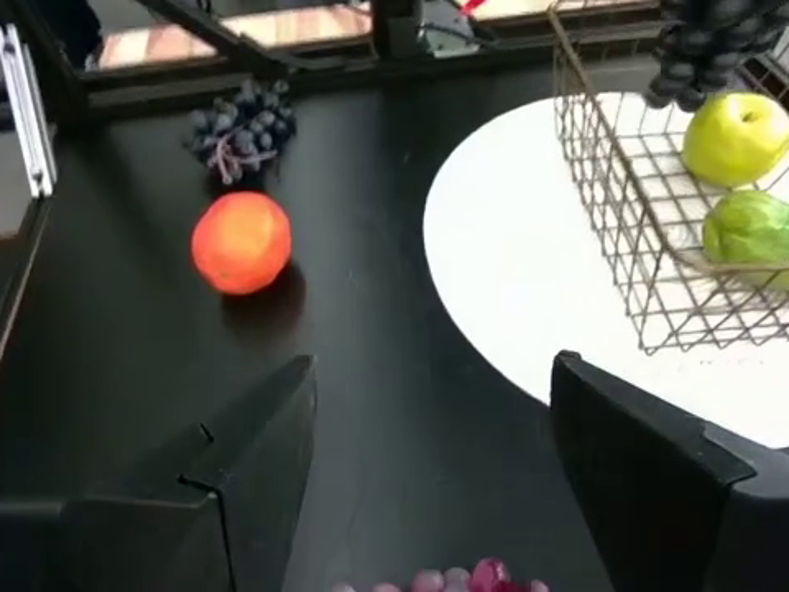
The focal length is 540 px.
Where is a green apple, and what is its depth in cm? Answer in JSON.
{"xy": [738, 138], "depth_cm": 40.6}
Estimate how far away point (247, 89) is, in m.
0.511
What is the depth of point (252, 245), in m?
0.375
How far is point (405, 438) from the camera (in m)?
0.343
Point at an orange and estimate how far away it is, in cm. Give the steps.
Pixel: (242, 231)
Opposite edges: (206, 279), (278, 207)
Size in pixels = √((278 - 206)² + (279 - 207)²) = 102 px
Physical size ≈ 7.4 cm
Depth = focal length × physical size / size in pixels = 540 × 7.4 / 102 = 39.2 cm
